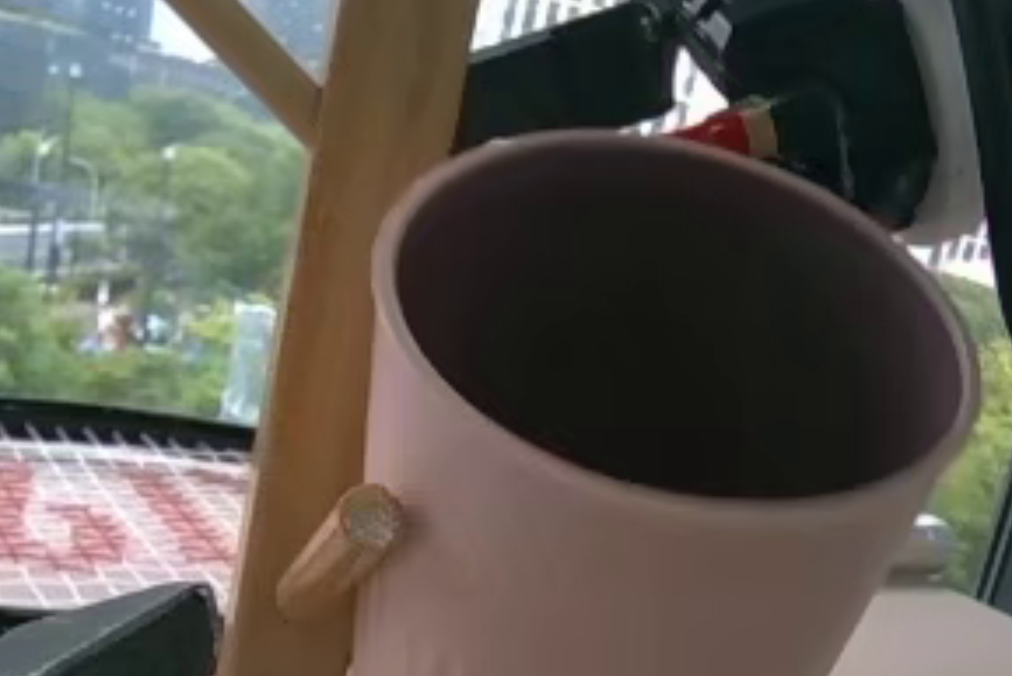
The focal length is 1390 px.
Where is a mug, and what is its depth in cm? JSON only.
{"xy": [646, 506], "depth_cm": 14.4}
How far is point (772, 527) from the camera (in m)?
0.15
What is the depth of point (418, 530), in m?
0.17
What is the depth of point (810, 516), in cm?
14.8
